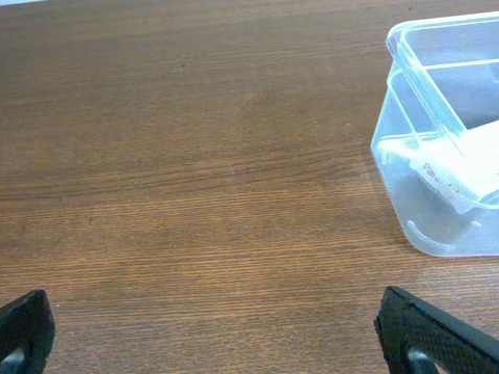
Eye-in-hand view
1. sideways offset the container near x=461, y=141 vs gripper
Reply in plain English.
Measured sideways from the fingers, the position of the container is 5 inches to the right.
2. Determine if the end effector, advanced 8 inches along its pointing direction, would still be short of the container.
no
